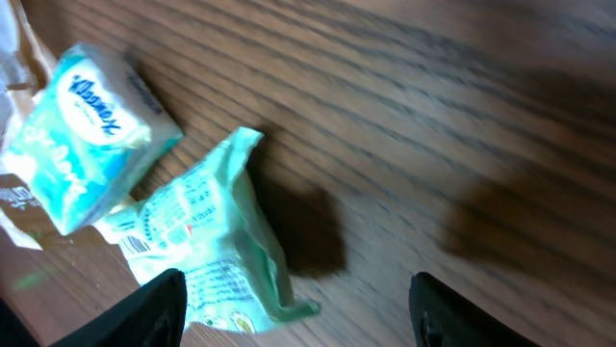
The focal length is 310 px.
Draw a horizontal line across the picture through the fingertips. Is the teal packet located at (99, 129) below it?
No.
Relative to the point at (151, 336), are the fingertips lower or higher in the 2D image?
The fingertips are higher in the 2D image.
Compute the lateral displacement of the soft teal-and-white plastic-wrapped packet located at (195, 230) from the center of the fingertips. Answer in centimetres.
The off-center distance of the soft teal-and-white plastic-wrapped packet located at (195, 230) from the gripper centerline is 4 centimeters left.
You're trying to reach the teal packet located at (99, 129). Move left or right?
Measured against the claw, the teal packet located at (99, 129) lies left.
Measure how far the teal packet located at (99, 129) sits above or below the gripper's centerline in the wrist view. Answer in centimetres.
Seen from the wrist camera, the teal packet located at (99, 129) sits off the gripper axis vertically, at 3 centimeters up.
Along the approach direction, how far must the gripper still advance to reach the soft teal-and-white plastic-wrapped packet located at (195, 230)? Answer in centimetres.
Along the tool axis, the soft teal-and-white plastic-wrapped packet located at (195, 230) sits beyond the tool tip by 3 centimeters.
